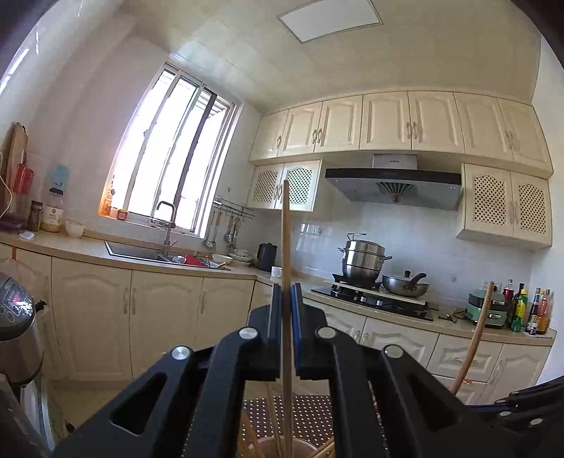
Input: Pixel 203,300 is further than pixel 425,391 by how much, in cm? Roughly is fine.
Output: I'd say 111 centimetres.
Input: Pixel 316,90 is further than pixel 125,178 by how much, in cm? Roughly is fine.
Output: I'd say 32 centimetres.
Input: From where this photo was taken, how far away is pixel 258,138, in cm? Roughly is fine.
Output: 206 centimetres or so.
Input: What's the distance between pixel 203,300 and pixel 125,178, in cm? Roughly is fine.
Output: I'd say 108 centimetres.
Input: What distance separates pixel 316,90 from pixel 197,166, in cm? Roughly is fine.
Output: Best guess: 126 centimetres.
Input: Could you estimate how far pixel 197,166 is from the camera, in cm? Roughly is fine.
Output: 181 centimetres.
